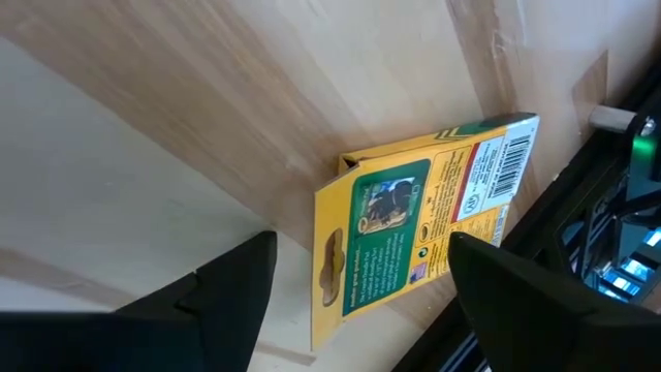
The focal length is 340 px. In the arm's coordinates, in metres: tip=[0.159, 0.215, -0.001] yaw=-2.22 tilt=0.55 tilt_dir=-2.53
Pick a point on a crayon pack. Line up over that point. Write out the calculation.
Crayon pack: pixel (413, 221)
Where the gripper would land: (353, 234)
Gap right in the picture ≈ 0.028 m
Gap up in the picture ≈ -0.005 m (measured in the arm's xy plane; from this camera angle, the point appears above the landing spot)
Picture right, in the arm's axes = (cos(yaw), sin(yaw)) = (cos(-2.22), sin(-2.22)) = (-0.605, -0.797)
Picture up, in the arm's axes = (-sin(yaw), cos(yaw)) = (0.797, -0.605)
Move = gap right × picture right + gap up × picture up = 0.028 × (-0.605, -0.797) + (-0.005) × (0.797, -0.605) = (-0.021, -0.019) m
Target = tip + move = (0.159, 0.215) + (-0.021, -0.019) = (0.138, 0.196) m
Distance to move = √((-0.021)² + (-0.019)²) = 0.028 m
Lined up to begin with (within 0.02 m)? 0.028 ≥ 0.02, so no
